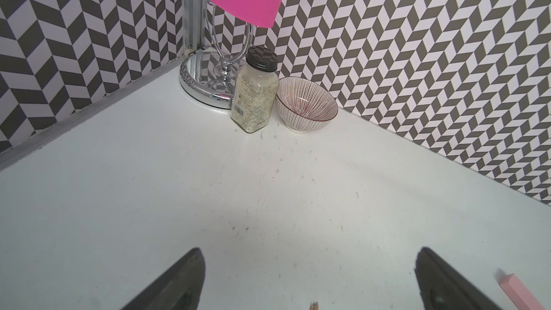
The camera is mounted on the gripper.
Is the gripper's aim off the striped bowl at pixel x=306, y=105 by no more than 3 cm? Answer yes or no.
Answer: No.
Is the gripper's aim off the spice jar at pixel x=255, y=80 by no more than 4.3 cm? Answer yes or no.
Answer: No.
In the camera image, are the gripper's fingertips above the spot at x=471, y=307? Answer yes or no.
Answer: Yes.
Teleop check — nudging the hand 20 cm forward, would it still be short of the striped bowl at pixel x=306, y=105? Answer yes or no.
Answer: Yes.
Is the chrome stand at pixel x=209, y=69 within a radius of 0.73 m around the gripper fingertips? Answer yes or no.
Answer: Yes.
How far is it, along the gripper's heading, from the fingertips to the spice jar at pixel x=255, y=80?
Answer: To be level with the spice jar at pixel x=255, y=80, the gripper must still advance 0.231 m.
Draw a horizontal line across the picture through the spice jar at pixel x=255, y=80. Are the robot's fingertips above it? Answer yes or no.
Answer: No.
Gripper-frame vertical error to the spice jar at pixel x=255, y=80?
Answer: The up/down offset of the spice jar at pixel x=255, y=80 from the tool axis, in the gripper's own frame, is 0.023 m up.
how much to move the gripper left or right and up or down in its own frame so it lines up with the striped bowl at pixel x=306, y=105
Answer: The in-plane displacement from the gripper axis to the striped bowl at pixel x=306, y=105 amounts to 0.009 m to the right and 0.046 m down.
